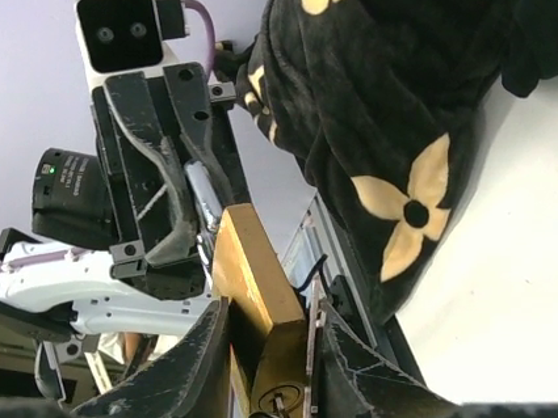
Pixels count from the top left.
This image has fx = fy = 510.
Q: For the point at [162, 368] and the point at [159, 340], whose distance to the camera is larger?
A. the point at [162, 368]
B. the point at [159, 340]
A: B.
Q: Of the point at [282, 364] and the point at [28, 76], which one is farther from the camera?
A. the point at [28, 76]
B. the point at [282, 364]
A: A.
Q: How far away from the viewer does the point at [181, 285] sit?
A. 394 mm
B. 202 mm
A: A.
Q: Is the point at [68, 215] more in the foreground than the point at [121, 173]?
A. No
B. Yes
A: A.
